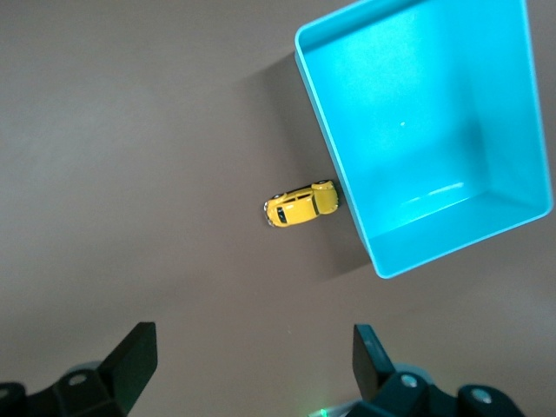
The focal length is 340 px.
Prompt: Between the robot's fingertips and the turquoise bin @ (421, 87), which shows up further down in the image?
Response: the robot's fingertips

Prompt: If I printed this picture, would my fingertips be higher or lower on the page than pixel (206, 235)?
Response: lower

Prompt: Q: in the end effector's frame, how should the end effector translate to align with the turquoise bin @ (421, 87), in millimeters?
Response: right 215 millimetres, up 196 millimetres

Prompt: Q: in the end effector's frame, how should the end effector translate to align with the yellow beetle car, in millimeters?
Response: right 40 millimetres, up 28 millimetres

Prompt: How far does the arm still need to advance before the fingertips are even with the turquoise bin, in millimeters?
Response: 334 millimetres

